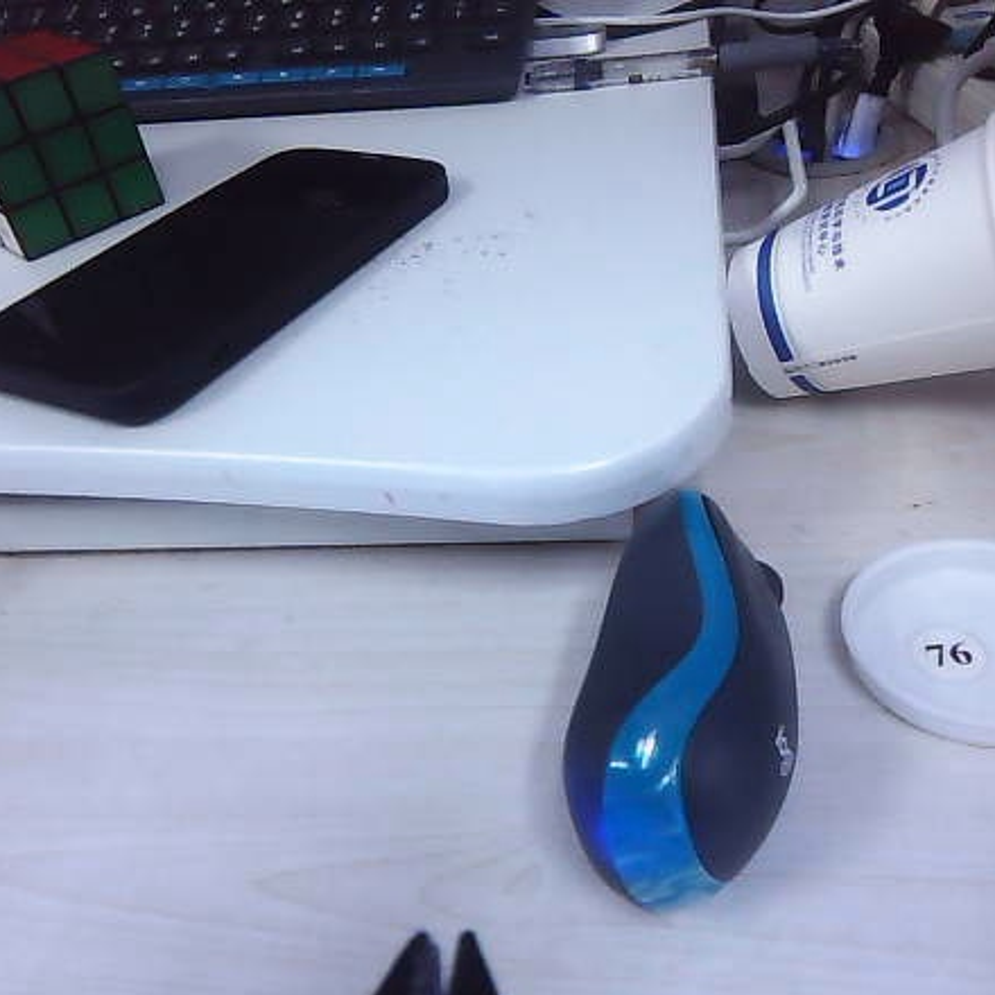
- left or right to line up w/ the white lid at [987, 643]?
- Right
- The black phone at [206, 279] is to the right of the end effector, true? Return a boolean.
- False
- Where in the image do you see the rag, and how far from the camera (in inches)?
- Can't see any rag
